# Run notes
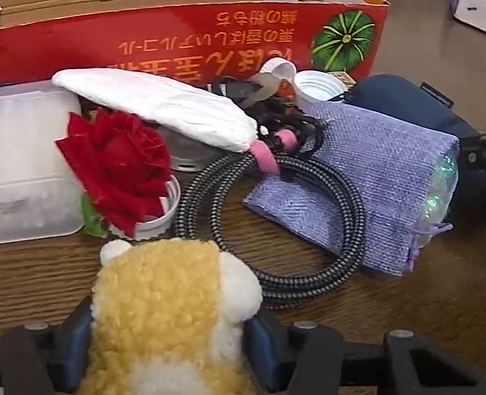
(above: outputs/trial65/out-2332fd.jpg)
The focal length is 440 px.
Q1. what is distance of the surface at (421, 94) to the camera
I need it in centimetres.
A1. 29.8 centimeters

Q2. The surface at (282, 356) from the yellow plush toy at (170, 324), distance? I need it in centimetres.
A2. 3.1 centimeters

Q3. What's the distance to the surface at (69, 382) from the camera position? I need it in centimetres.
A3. 8.8 centimeters

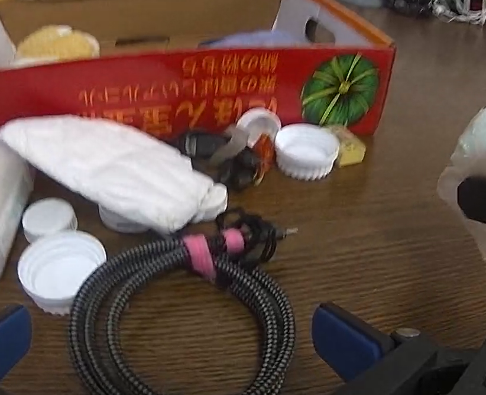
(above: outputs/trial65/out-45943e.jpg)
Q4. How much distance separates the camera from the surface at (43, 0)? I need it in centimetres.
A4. 39.3 centimeters

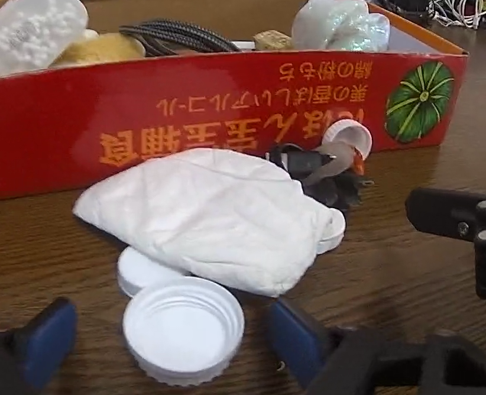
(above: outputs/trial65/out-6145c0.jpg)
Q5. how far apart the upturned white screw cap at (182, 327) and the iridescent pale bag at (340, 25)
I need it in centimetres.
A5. 20.4 centimeters

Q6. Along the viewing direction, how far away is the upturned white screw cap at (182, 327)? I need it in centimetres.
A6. 14.4 centimeters

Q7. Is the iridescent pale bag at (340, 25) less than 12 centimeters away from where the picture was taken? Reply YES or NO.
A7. NO

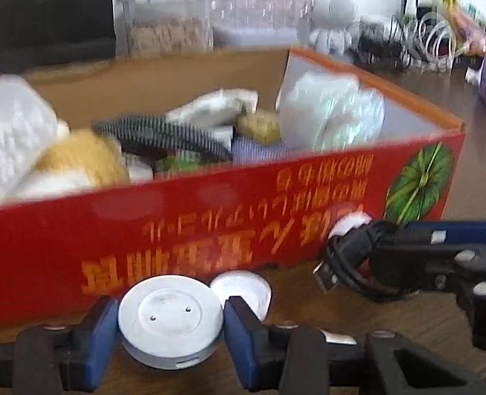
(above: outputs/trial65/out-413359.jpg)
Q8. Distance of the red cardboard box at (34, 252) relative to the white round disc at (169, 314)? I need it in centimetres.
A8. 6.6 centimeters

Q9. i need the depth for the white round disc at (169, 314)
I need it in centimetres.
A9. 14.9 centimeters

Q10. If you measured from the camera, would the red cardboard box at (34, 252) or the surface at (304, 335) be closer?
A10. The surface at (304, 335)

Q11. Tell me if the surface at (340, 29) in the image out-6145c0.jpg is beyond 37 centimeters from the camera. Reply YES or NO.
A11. NO

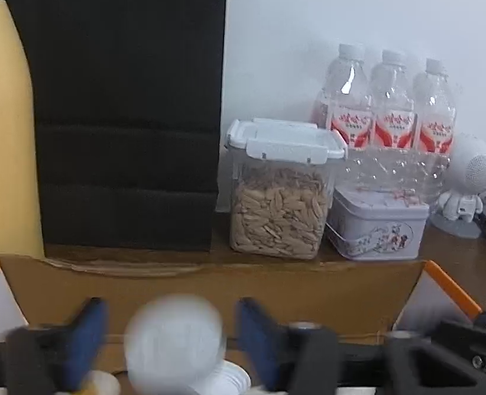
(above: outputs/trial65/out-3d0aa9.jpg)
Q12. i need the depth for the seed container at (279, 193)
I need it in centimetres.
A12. 44.1 centimeters

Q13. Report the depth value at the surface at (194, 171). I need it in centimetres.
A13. 43.9 centimeters

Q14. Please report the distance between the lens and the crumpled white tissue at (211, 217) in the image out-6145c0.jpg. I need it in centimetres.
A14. 18.4 centimeters

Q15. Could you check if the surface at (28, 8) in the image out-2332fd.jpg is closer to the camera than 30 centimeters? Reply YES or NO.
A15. NO

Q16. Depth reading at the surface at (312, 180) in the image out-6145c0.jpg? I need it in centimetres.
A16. 22.5 centimeters

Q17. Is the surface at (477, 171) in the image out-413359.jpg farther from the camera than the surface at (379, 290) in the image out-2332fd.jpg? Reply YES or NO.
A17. YES

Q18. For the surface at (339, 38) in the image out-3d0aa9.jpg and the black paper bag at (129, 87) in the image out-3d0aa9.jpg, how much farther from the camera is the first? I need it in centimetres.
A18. 12.0 centimeters

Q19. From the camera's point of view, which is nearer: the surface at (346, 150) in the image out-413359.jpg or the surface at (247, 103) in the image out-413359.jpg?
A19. The surface at (346, 150) in the image out-413359.jpg

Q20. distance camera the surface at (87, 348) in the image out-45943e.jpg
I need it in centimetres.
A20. 15.3 centimeters

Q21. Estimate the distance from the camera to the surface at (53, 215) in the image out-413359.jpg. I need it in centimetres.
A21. 16.3 centimeters

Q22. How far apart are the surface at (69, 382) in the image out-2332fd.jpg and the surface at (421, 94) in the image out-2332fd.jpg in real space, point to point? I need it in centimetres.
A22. 29.4 centimeters

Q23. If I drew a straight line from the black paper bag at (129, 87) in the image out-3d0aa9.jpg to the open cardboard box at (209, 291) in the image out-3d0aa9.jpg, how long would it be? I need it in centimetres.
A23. 21.9 centimeters

